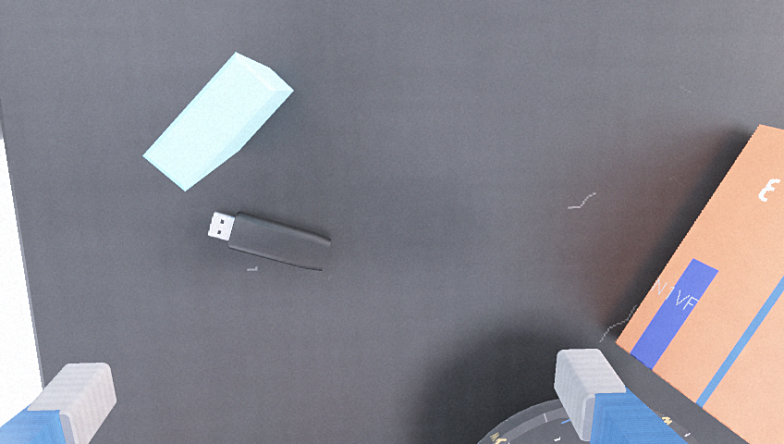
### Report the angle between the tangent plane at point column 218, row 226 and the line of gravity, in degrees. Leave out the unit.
90

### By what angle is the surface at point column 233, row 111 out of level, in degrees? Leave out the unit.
0

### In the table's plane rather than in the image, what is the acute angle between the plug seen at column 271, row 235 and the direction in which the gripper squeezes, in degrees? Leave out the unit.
19

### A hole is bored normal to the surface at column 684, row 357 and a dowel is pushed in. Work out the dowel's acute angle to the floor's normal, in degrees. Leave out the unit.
72

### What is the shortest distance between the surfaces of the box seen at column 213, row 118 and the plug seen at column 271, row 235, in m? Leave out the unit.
0.019

